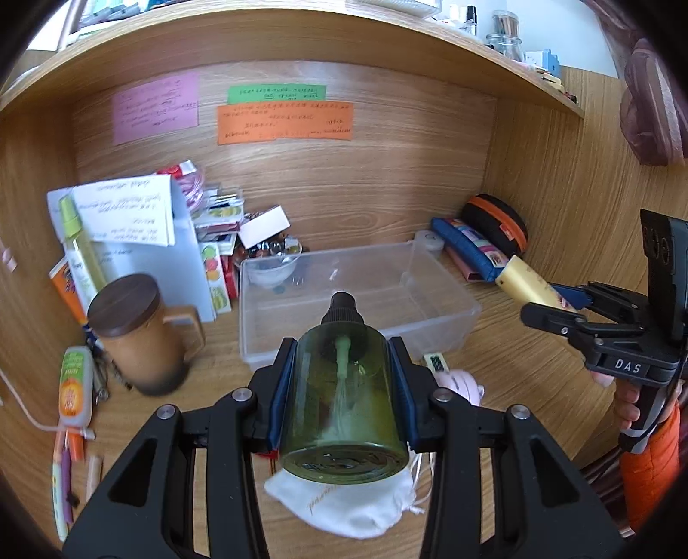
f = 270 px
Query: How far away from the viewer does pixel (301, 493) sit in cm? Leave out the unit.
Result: 15.1
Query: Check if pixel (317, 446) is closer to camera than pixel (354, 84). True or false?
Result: True.
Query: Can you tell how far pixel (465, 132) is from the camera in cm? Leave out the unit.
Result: 43.2
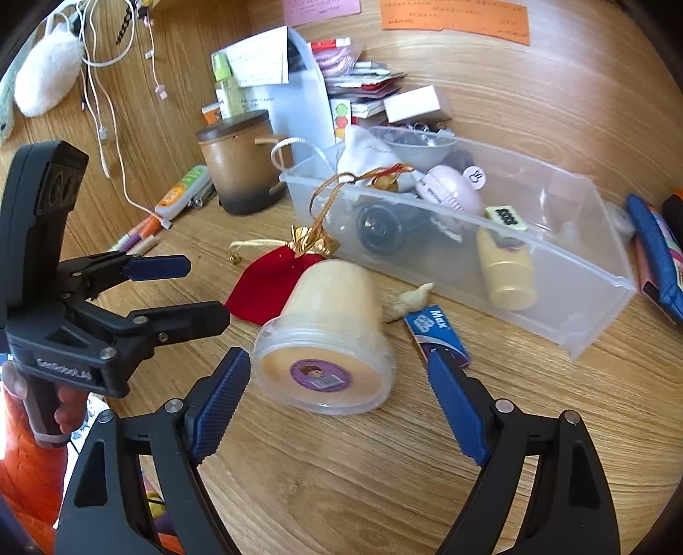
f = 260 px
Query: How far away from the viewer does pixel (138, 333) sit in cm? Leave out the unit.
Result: 8.8
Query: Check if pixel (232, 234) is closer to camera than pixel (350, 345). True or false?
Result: False.
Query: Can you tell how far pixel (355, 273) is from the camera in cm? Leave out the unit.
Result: 13.8
